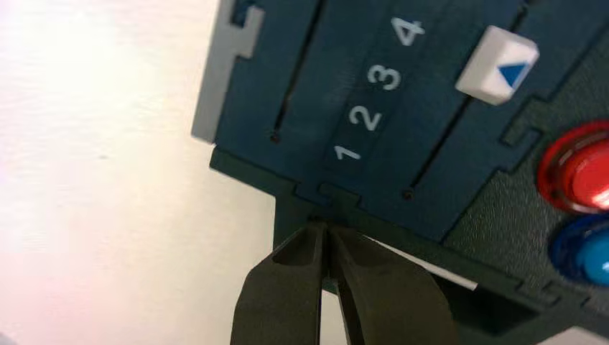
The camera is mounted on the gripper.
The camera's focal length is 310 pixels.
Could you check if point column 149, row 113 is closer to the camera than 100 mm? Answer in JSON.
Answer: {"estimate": false}
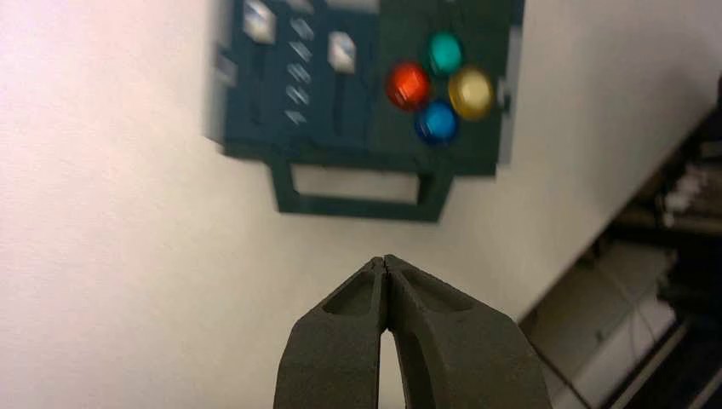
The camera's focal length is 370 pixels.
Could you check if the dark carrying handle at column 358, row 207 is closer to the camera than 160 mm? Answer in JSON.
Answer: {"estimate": false}
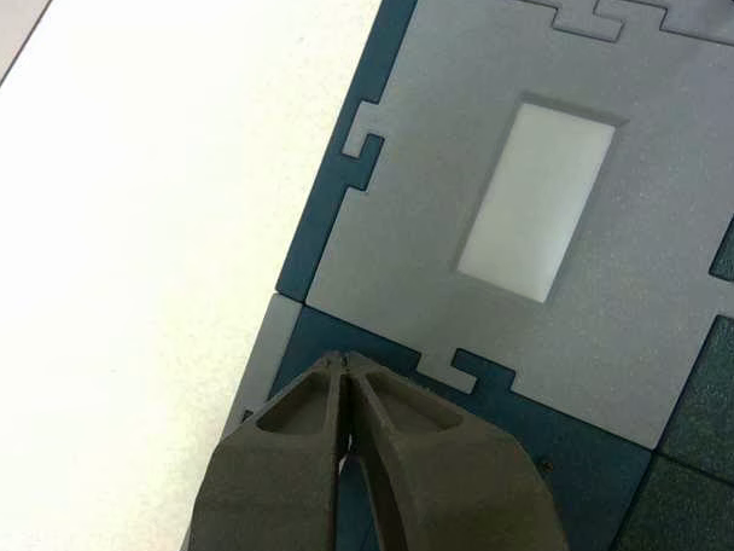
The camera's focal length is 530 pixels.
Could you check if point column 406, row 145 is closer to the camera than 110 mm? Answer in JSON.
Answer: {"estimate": false}
